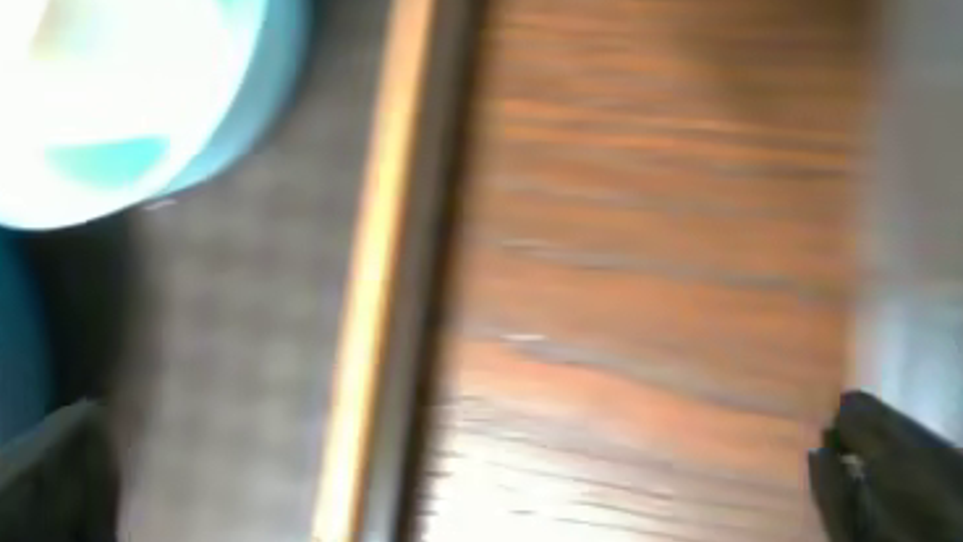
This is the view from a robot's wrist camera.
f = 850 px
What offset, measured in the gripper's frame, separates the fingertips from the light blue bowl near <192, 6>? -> Left 0.071 meters / up 0.015 meters / forward 0.152 meters.
